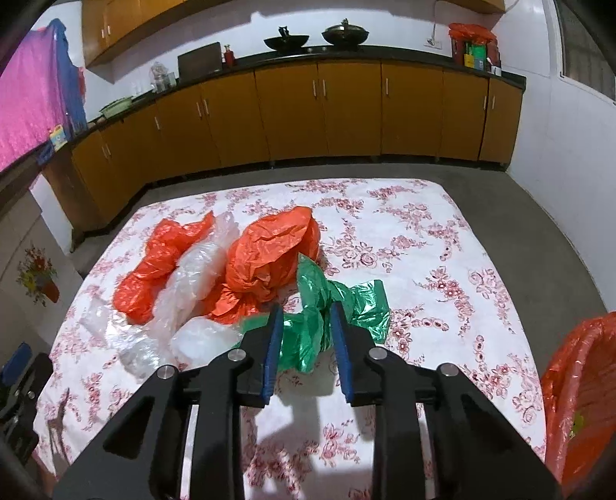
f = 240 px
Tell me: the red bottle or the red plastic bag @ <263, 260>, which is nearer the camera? the red plastic bag
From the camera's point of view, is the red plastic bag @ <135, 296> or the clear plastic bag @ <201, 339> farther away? the red plastic bag
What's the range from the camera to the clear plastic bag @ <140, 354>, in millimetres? 123 mm
